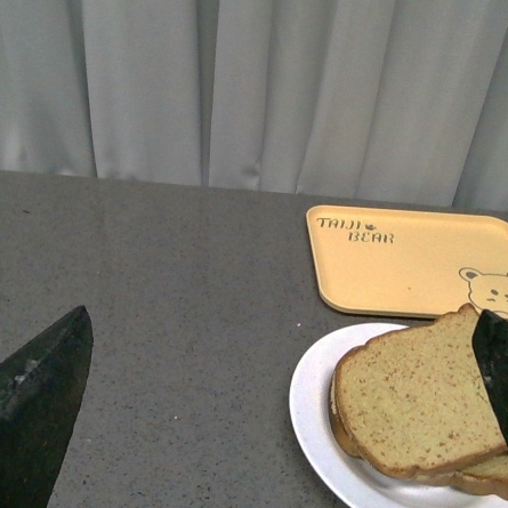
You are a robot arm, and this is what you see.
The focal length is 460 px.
[INFO] fingertip plane to the plate seen at (355, 482): 12.0 centimeters
[INFO] lateral and vertical TCP move to the slice seen at (413, 408): 12.5 centimeters right, 21.6 centimeters down
[INFO] distance from camera to the slice seen at (413, 408): 34.4 centimeters
[INFO] the plate seen at (355, 482) left-right offset from the fingertips: 7.7 centimeters right
